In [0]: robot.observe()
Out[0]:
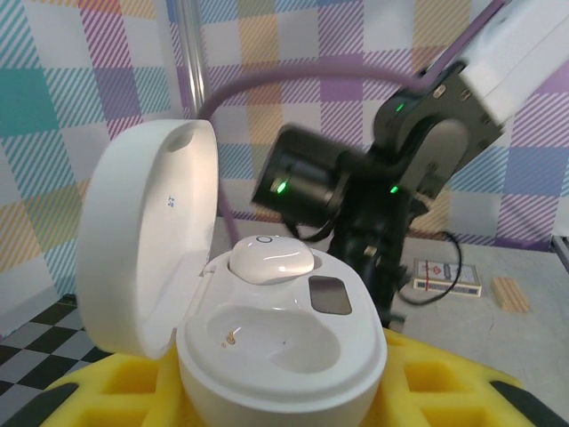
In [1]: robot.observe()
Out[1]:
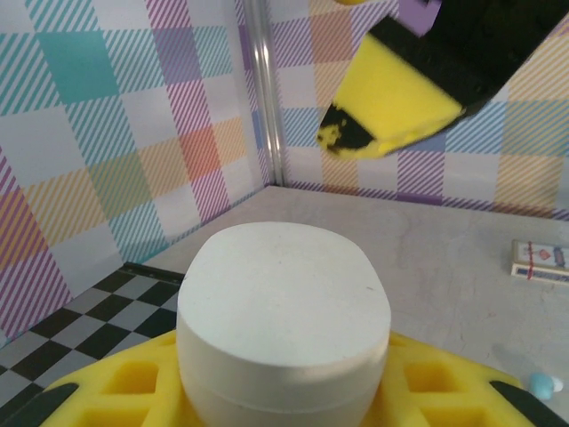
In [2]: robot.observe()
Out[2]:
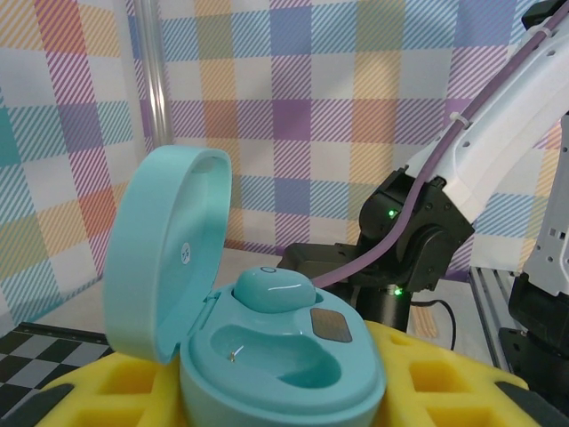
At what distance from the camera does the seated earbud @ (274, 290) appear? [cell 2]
About 8.0 cm.
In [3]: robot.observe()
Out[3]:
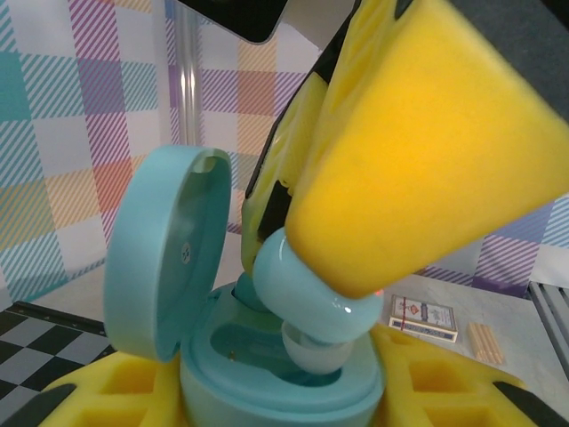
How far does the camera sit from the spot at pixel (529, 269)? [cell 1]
Close to 40.4 cm.
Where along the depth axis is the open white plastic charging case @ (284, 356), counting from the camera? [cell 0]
About 6.0 cm from the camera.
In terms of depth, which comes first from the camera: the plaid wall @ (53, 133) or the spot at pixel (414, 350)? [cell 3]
The spot at pixel (414, 350) is closer.
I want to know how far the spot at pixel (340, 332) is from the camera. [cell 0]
The depth is 6.2 cm.
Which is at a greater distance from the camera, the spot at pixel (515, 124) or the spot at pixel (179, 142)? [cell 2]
My answer is the spot at pixel (179, 142).
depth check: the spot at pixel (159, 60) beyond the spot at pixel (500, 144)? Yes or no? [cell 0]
Yes
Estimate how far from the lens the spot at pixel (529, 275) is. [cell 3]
Depth: 63.4 cm.
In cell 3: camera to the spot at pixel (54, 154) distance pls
54.3 cm from the camera.
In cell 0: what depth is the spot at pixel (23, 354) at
Roughly 37.8 cm from the viewpoint.
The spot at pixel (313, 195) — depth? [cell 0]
The spot at pixel (313, 195) sits about 25.1 cm away.
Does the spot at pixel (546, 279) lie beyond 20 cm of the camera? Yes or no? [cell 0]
Yes
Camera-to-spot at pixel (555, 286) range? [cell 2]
I'd say 37.3 cm.
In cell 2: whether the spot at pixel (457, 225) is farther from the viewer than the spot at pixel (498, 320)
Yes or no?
No
